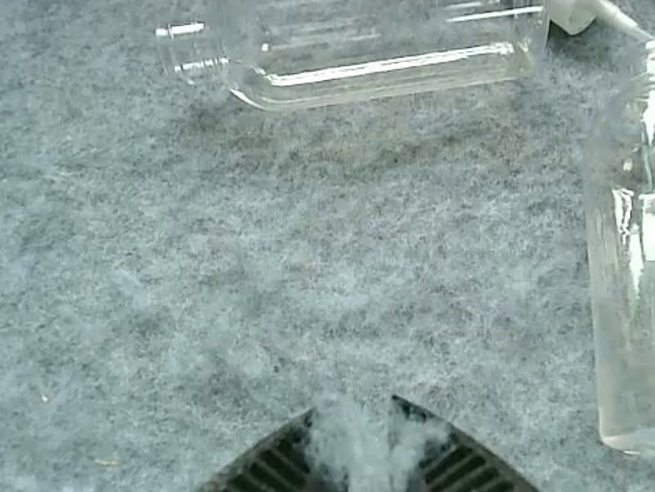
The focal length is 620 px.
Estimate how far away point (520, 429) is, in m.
0.163
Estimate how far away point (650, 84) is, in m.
0.180
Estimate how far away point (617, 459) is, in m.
0.160
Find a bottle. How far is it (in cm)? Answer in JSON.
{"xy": [286, 47], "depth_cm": 21.0}
